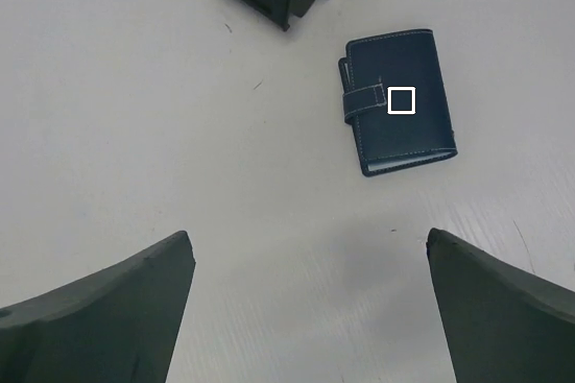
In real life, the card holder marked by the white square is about 11 cm long.
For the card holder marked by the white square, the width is 8 cm.
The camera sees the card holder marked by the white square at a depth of 32 cm.
